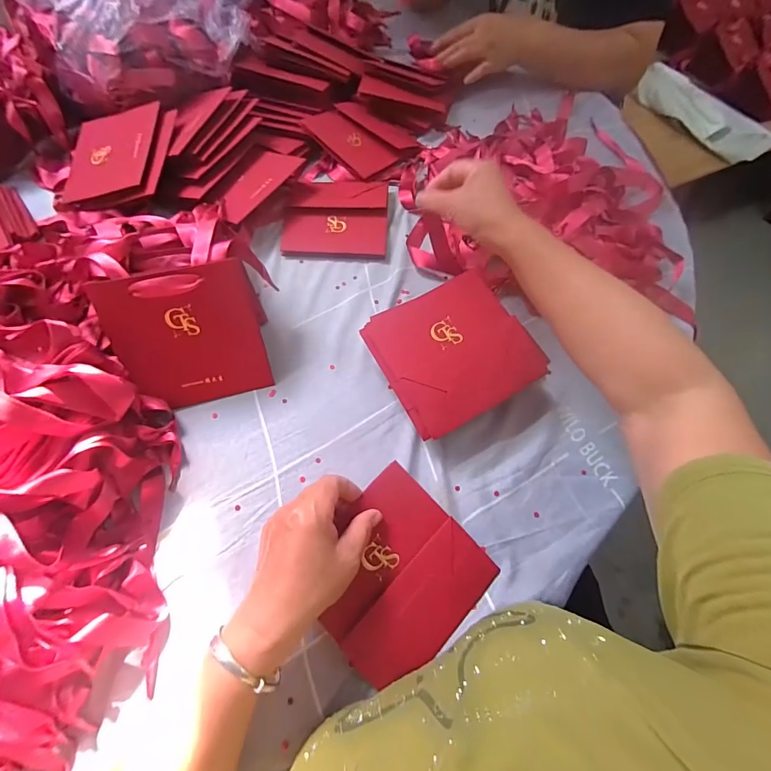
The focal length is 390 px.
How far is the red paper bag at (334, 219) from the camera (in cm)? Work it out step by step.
Opposite edges: (284, 220), (388, 219)
Physical size ≈ 14.2 cm
Size in the image = √((388 - 284)² + (220 - 219)²) = 104 px
Distance = focal length × physical size / size in the image = 390 × 14.2 / 104 = 53.2 cm
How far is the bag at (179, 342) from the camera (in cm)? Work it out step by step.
Opposite edges: (103, 331), (257, 300)
Physical size ≈ 15.9 cm
Size in the image = √((257 - 103)² + (331 - 300)²) = 157 px
Distance = focal length × physical size / size in the image = 390 × 15.9 / 157 = 39.5 cm
